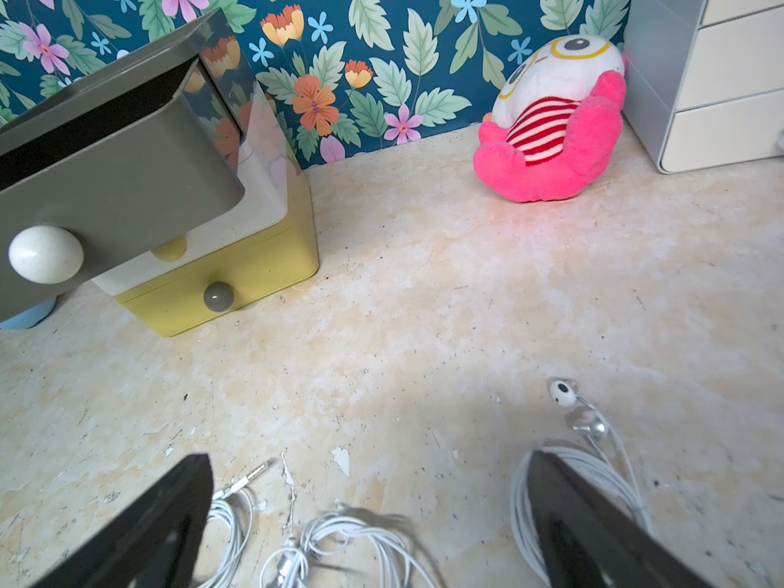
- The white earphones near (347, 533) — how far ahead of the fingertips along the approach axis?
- The white earphones near (347, 533) is 55 mm ahead.
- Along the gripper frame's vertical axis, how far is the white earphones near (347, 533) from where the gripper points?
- It's 131 mm down in the gripper's frame.
